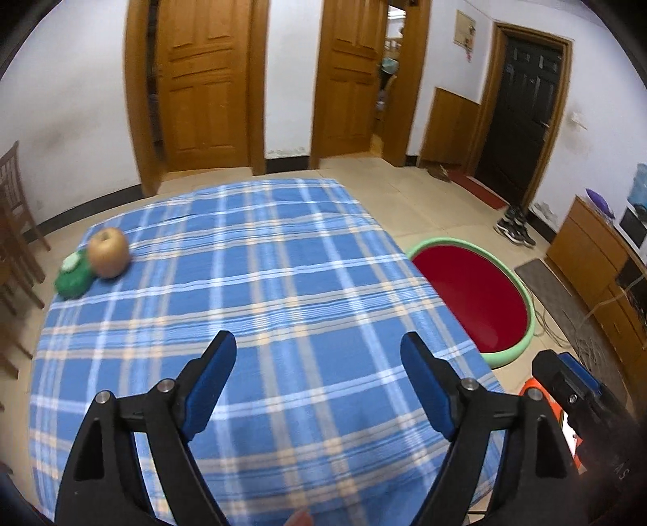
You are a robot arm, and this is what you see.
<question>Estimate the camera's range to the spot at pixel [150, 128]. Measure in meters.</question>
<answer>approximately 1.34 meters</answer>
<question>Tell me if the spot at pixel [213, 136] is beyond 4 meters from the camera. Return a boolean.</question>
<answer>false</answer>
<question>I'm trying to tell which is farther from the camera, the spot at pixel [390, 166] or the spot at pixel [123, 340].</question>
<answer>the spot at pixel [390, 166]</answer>
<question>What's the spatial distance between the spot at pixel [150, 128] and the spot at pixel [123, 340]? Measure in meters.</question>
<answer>approximately 1.93 meters</answer>
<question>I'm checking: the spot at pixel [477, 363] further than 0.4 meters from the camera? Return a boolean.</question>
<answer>false</answer>
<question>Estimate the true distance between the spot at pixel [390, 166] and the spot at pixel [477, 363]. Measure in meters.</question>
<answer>approximately 2.28 meters</answer>
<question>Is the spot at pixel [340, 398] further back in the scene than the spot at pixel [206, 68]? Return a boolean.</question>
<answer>false</answer>
